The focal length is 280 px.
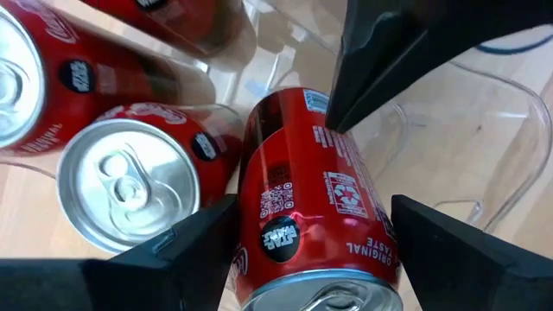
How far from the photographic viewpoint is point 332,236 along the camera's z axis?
0.076 metres

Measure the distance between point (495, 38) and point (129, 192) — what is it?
130 mm

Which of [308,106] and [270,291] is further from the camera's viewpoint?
[308,106]

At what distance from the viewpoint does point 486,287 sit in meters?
0.057

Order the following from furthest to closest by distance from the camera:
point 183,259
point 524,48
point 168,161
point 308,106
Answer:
point 524,48 > point 308,106 > point 168,161 > point 183,259

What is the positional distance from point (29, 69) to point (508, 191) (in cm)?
31.0

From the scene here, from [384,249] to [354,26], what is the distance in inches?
3.04

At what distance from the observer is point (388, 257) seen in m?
0.080

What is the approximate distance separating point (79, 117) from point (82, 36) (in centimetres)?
3.2

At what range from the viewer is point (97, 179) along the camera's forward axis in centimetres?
9.6

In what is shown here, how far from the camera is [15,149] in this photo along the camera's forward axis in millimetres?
97

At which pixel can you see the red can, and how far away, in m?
[315, 203], 0.082 m

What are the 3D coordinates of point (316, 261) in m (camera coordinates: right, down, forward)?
(0.010, 0.027, 0.073)

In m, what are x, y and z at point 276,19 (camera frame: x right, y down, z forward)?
(-0.002, -0.103, 0.206)

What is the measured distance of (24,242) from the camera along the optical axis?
24.1 cm

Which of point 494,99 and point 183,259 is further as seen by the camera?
point 494,99

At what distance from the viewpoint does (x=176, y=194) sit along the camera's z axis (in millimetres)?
98

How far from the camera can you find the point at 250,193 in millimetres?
97
